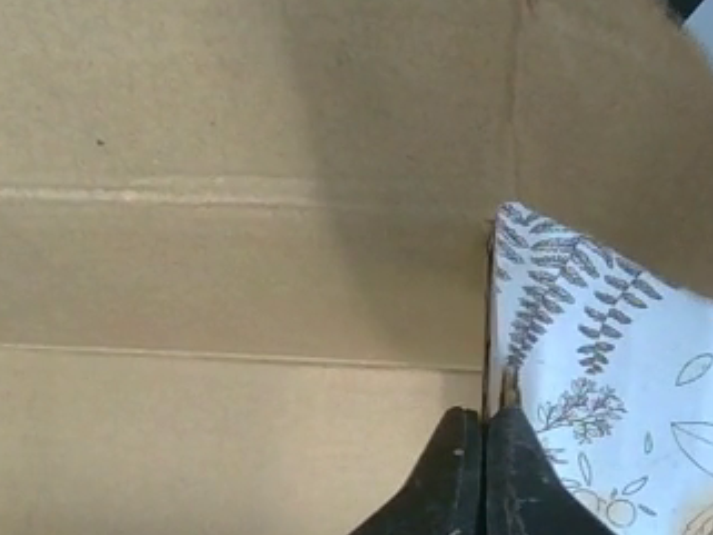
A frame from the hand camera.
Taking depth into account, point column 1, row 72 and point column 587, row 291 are 17.4 cm apart.
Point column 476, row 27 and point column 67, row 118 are 5.4 cm apart.
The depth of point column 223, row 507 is 28.5 cm.
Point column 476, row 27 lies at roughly 10.8 cm from the camera.
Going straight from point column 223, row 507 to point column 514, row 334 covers 9.9 cm.
